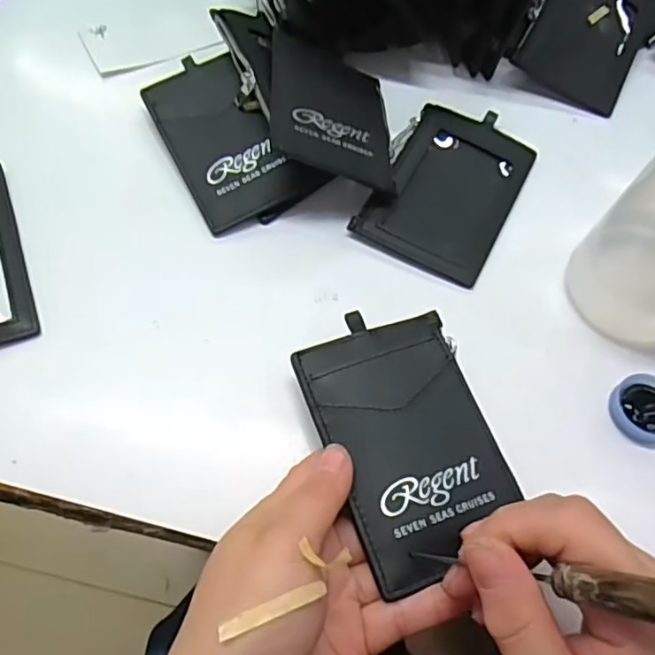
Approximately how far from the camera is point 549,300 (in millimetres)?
314

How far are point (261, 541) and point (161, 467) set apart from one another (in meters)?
0.09

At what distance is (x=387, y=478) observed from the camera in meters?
0.24

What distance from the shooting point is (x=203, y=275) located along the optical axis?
314mm

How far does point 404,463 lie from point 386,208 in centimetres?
14.6

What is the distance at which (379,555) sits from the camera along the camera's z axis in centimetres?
23.1

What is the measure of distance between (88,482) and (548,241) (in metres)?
0.27

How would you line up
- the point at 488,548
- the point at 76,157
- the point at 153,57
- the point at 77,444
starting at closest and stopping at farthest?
the point at 488,548
the point at 77,444
the point at 76,157
the point at 153,57

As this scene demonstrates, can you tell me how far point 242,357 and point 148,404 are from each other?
49mm

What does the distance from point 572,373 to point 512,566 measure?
0.455 feet

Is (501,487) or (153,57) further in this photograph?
(153,57)

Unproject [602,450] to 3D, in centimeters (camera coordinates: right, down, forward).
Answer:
(12.8, 5.7, 27.9)

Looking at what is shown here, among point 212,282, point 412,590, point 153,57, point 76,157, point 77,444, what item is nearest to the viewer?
point 412,590

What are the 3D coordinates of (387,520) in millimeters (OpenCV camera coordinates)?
(24, 76, 236)

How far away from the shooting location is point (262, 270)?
0.32 m

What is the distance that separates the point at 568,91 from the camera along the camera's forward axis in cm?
38.8

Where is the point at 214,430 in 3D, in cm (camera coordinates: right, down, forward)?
(-5.2, 4.8, 27.5)

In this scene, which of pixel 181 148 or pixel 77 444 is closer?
pixel 77 444

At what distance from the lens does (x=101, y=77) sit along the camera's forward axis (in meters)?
0.38

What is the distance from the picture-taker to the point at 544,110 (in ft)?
1.24

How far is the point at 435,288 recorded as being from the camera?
313 millimetres

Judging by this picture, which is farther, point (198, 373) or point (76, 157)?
point (76, 157)

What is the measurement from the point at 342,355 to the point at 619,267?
14.1cm
